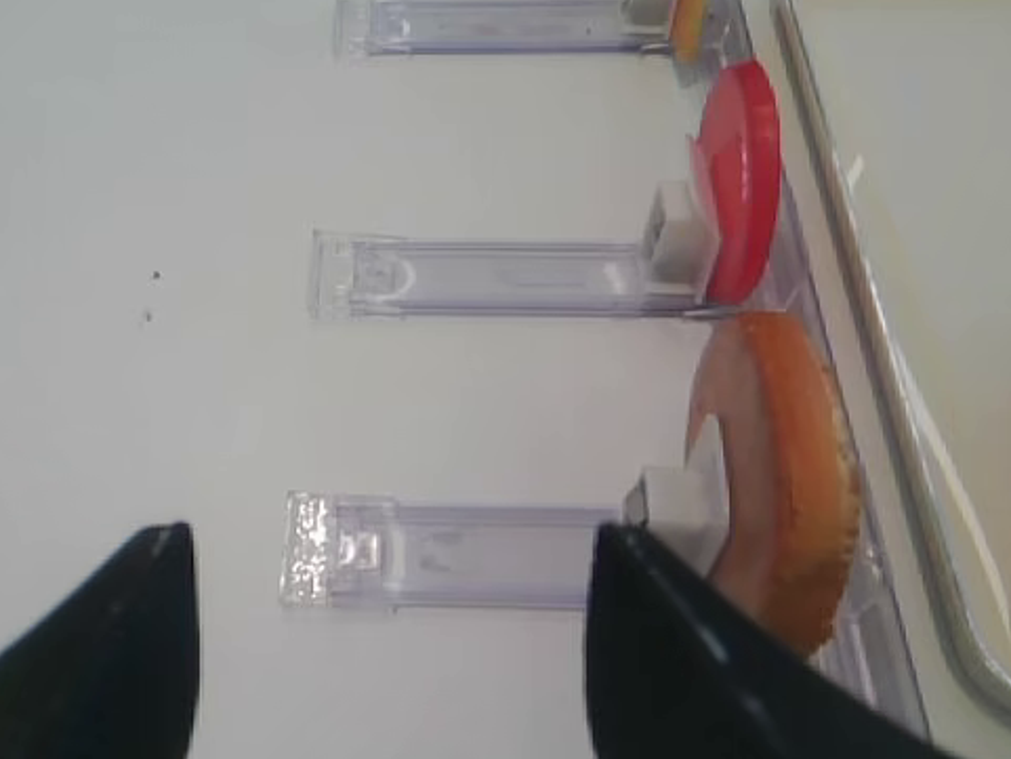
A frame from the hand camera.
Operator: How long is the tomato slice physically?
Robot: 8.0cm
